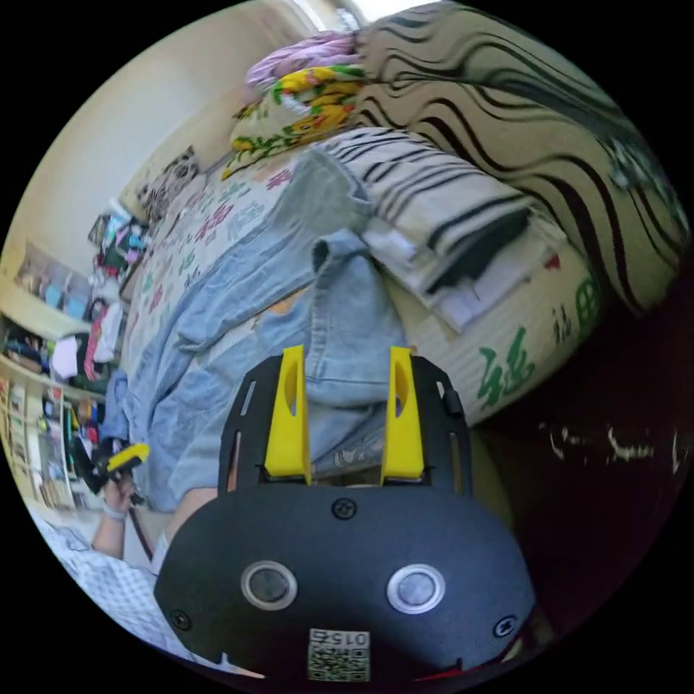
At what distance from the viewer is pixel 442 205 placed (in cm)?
16.2

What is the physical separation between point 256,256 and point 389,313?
29.6 centimetres

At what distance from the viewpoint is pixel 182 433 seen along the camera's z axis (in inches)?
11.79

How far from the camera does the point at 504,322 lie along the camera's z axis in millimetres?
212

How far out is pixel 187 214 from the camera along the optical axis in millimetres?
785

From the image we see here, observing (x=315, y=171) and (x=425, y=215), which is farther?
(x=315, y=171)

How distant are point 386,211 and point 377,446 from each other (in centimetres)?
27.1

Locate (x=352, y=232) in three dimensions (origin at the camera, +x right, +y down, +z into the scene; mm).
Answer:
(3, -154, 237)

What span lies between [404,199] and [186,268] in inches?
26.28

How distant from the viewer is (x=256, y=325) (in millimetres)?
309

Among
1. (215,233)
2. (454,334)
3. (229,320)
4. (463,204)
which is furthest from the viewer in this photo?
(215,233)

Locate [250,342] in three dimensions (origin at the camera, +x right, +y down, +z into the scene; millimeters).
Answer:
(-158, -17, 302)

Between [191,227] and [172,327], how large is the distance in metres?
0.603

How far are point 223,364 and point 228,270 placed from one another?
0.216 m

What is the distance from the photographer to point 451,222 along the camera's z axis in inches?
6.18

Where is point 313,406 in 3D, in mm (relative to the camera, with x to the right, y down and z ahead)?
(-43, 62, 231)

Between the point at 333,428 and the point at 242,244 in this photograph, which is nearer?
the point at 333,428

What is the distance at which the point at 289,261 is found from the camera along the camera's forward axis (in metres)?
0.319

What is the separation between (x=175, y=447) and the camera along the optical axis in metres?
0.292

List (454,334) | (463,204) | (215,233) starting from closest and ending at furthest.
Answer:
(463,204)
(454,334)
(215,233)

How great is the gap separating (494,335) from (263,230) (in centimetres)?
47.3

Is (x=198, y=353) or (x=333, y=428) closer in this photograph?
(x=333, y=428)

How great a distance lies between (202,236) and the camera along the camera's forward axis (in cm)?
53.3
